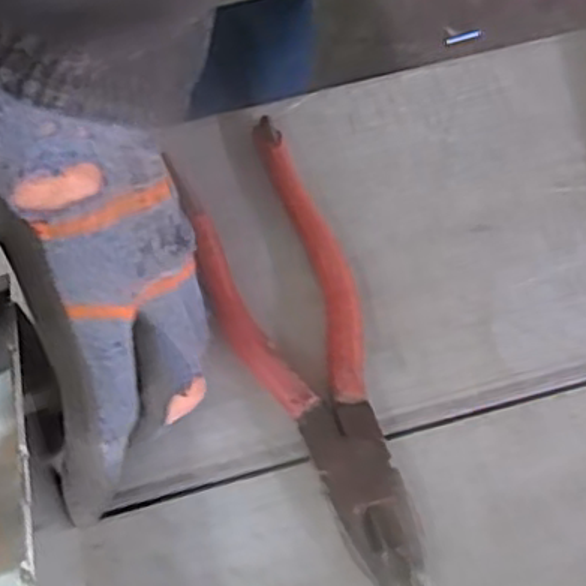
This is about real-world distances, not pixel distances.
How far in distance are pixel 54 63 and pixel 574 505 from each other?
0.775 feet

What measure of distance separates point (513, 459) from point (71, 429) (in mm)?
164

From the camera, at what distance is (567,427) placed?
1.052 ft

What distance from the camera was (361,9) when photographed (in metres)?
1.115

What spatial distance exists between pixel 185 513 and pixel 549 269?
175mm

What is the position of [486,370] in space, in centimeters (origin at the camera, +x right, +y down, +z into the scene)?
(7.6, 3.1, 32.9)

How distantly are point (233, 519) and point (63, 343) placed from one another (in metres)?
0.096

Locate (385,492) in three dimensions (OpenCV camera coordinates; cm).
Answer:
(3.4, 7.2, 30.0)

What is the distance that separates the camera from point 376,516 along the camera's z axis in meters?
0.298

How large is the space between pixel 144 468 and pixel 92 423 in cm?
5.7

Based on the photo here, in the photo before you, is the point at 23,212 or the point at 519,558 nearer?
the point at 23,212

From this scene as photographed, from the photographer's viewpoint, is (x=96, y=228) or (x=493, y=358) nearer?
(x=96, y=228)

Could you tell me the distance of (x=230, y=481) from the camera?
1.021 ft

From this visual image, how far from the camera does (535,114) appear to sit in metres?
0.363

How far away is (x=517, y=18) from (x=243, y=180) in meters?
0.896

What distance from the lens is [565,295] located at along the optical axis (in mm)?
339

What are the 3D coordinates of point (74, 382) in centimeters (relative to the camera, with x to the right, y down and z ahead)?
(-6.8, 2.8, 26.1)

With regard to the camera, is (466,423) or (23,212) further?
(466,423)

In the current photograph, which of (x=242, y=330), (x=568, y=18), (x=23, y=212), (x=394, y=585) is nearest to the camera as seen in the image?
(x=23, y=212)

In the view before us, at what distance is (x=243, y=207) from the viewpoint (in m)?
0.348

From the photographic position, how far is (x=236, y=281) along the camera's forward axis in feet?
1.087

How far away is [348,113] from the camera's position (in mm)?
364

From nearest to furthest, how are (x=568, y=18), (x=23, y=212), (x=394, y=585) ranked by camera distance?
1. (x=23, y=212)
2. (x=394, y=585)
3. (x=568, y=18)
